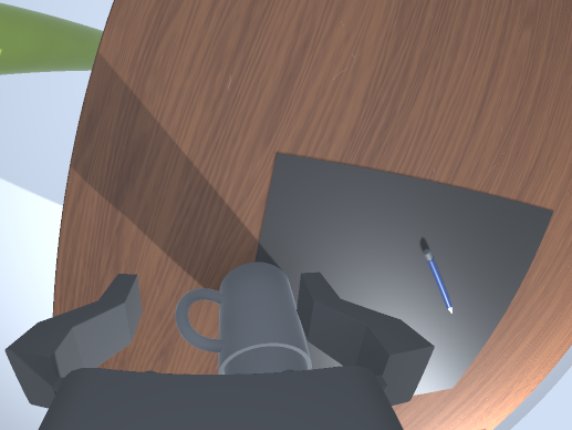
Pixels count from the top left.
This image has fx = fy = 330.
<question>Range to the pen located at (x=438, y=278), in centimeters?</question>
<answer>32.8 cm.</answer>
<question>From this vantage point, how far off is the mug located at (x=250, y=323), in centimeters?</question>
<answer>21.6 cm.</answer>
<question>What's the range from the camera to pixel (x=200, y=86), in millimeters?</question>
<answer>218 mm.</answer>
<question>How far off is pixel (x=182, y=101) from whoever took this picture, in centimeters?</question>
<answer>21.9 cm.</answer>
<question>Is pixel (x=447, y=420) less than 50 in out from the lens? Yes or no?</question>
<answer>Yes.</answer>
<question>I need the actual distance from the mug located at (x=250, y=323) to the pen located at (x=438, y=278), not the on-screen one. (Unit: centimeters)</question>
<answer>22.1 cm.</answer>
